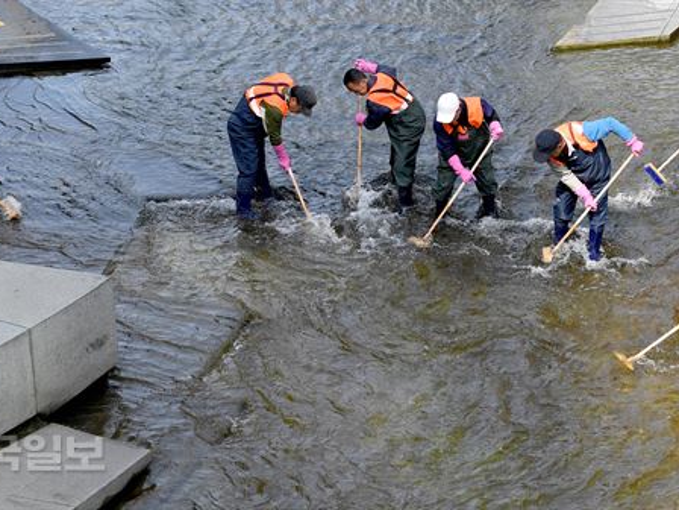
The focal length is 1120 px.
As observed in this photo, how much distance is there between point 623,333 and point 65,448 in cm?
436

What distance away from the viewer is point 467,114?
33.2 feet

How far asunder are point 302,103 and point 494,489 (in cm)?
427

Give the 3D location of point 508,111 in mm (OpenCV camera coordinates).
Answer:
(1963, -1665, 12949)

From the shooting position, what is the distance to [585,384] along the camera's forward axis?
27.0 ft

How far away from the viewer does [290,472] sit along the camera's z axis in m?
7.49

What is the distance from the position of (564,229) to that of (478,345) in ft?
5.66

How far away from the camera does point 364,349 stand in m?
8.83

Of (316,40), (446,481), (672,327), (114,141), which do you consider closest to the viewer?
(446,481)

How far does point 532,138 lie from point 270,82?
332cm

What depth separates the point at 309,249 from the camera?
10445 millimetres

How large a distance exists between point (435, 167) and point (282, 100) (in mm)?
2256

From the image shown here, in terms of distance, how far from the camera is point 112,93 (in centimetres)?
1367

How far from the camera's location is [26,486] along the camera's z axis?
6948 mm

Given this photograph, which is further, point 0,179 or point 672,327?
point 0,179

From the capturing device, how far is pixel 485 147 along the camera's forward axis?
10.4 meters

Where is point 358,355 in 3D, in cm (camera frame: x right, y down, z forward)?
(15, 79, 874)

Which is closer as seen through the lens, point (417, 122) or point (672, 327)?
point (672, 327)

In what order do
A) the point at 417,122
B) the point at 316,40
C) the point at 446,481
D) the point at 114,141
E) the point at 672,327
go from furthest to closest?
the point at 316,40
the point at 114,141
the point at 417,122
the point at 672,327
the point at 446,481

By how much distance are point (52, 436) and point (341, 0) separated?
34.9ft

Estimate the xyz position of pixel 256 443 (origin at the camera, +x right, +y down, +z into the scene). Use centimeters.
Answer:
(-57, 130, 776)

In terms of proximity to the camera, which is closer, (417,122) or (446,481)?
(446,481)

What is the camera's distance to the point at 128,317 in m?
9.20
